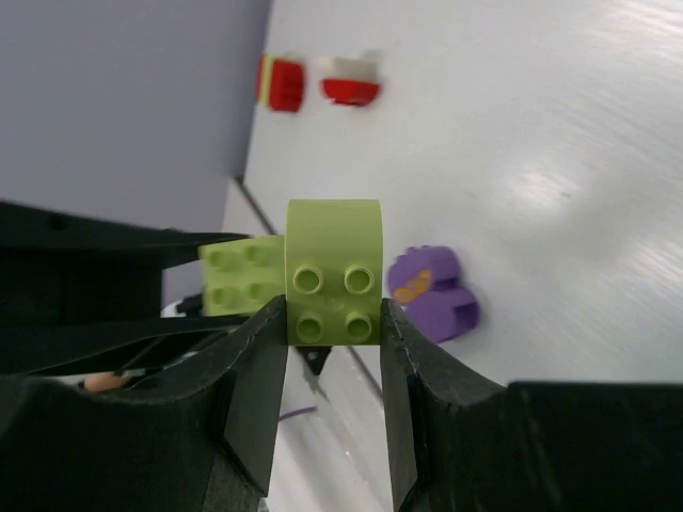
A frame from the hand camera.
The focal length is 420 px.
distance from camera to the rounded yellow-green lego at <333, 273>:
13.7 centimeters
farther target (pixel <594, 322>, the square lego at <243, 275>):
pixel <594, 322>
straight-line distance pixel <0, 116> to the rounded yellow-green lego at <333, 273>:
63.8 centimeters
range pixel <310, 48> to the square lego at <243, 275>:
41.5 centimeters
